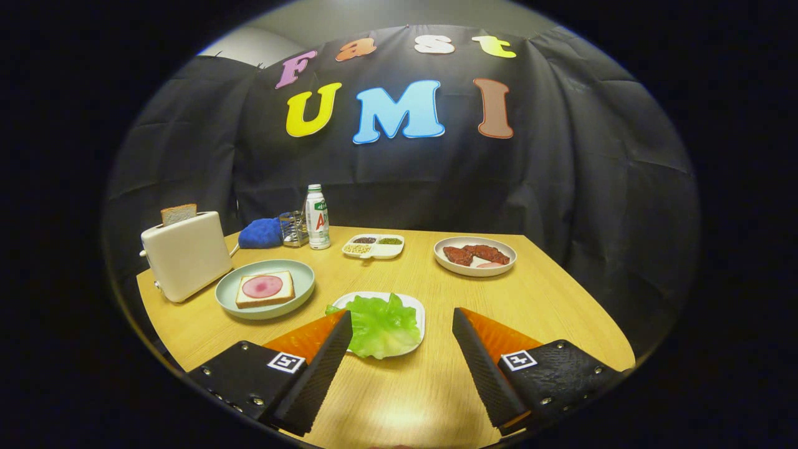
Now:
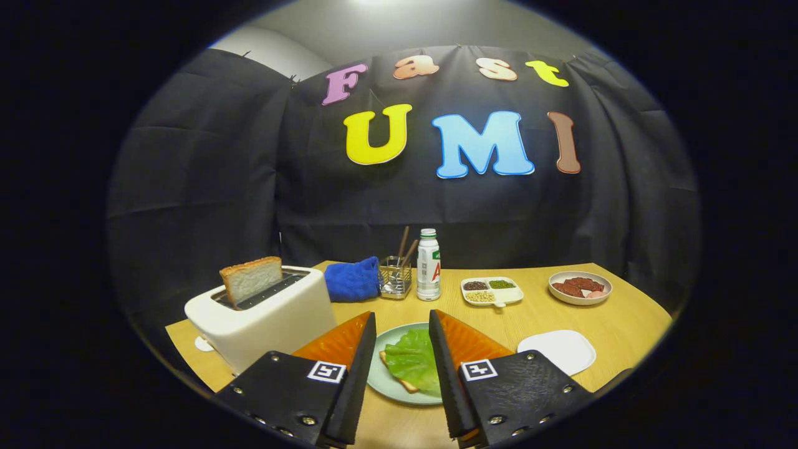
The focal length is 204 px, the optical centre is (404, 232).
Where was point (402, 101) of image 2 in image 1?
[336, 80]
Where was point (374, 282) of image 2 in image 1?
[277, 231]
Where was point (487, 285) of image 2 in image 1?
[375, 241]
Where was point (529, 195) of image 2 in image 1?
[440, 157]
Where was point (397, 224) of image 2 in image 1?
hidden
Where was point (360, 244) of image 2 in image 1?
[291, 206]
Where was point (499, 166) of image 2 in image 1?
[408, 130]
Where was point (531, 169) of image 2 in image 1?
[441, 132]
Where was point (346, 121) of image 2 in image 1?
[289, 101]
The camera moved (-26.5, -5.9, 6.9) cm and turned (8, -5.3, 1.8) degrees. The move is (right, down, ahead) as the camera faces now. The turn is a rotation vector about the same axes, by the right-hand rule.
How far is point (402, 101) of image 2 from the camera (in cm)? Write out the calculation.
In image 1: (336, 80)
Lens distortion: too large to triangulate
Depth by eye ≈ 69.9 cm
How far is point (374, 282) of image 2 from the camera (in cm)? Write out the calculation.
In image 1: (277, 231)
Lens distortion: too large to triangulate
Depth by eye ≈ 51.0 cm
